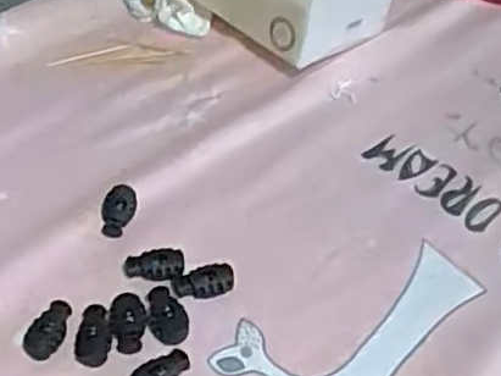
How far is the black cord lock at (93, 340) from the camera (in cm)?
35.3
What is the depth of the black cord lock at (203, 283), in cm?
37.2
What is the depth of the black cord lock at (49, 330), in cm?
35.6
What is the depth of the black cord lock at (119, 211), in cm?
40.8
